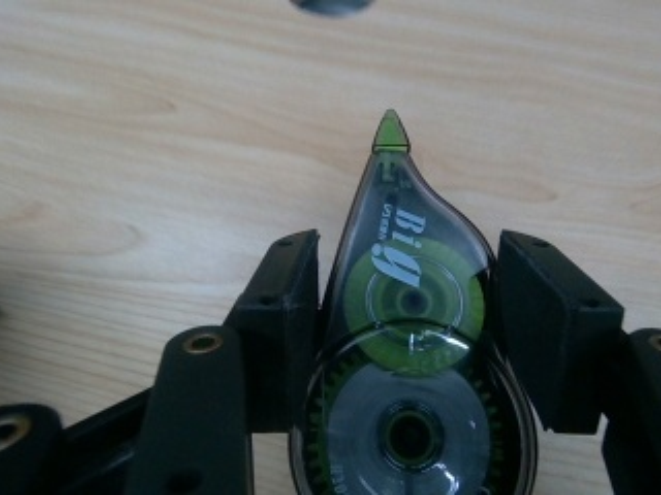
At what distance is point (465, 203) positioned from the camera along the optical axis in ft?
0.556

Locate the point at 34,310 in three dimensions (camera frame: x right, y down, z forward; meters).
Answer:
(-0.099, 0.021, 0.157)

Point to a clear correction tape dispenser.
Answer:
(405,310)

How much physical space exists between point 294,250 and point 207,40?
17.2cm

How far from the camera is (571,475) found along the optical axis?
0.407 feet

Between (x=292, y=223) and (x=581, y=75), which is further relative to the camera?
(x=581, y=75)

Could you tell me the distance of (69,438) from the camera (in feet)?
0.201

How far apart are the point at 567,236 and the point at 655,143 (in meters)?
0.067

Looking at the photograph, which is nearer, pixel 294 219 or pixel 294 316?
pixel 294 316

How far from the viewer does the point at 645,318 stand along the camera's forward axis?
0.144 metres

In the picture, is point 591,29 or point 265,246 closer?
point 265,246

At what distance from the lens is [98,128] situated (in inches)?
7.71

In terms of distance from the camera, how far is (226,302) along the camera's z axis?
15.5 cm

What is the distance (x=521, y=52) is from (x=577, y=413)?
0.629 ft

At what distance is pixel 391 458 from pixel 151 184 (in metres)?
0.145

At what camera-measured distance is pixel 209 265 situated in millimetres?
162

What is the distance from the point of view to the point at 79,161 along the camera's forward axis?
18.7 cm

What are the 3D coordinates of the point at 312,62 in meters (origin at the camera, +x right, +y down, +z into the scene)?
(-0.008, -0.086, 0.211)
